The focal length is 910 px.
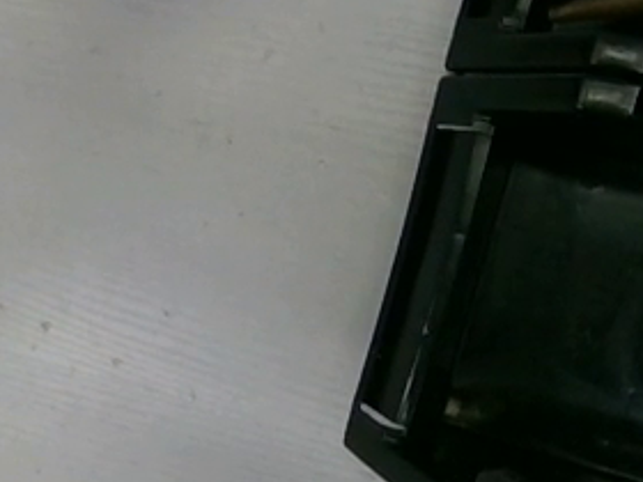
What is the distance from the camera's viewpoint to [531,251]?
11.93 inches

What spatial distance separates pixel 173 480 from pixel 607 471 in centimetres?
15.1

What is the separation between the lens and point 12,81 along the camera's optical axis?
1.110 feet

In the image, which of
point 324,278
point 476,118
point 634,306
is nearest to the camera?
point 476,118

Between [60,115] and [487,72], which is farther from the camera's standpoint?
[60,115]

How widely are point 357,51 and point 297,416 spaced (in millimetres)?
127

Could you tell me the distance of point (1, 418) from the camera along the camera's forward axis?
341mm

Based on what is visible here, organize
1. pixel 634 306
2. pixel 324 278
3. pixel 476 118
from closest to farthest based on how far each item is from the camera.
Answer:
pixel 476 118, pixel 634 306, pixel 324 278

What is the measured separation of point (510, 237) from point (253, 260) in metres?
0.09

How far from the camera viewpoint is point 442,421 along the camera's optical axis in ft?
0.99

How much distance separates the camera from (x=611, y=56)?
0.23 m

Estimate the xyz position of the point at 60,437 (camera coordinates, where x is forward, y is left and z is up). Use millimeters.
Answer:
(336, 101, -76)

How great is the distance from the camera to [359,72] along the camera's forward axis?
0.32 m

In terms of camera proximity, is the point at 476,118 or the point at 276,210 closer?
the point at 476,118

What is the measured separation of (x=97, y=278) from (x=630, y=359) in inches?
7.34

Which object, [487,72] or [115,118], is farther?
[115,118]

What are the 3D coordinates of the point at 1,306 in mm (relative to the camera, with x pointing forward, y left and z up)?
(340, 125, -25)

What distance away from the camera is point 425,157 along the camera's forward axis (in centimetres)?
28.2

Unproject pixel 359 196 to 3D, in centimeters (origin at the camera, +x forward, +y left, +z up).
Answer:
(31.7, -1.2, 1.5)

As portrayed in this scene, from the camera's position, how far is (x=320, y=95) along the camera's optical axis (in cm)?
31.9

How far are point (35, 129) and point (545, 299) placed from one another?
0.632 ft

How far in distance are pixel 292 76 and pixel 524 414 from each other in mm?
138

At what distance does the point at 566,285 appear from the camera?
301mm
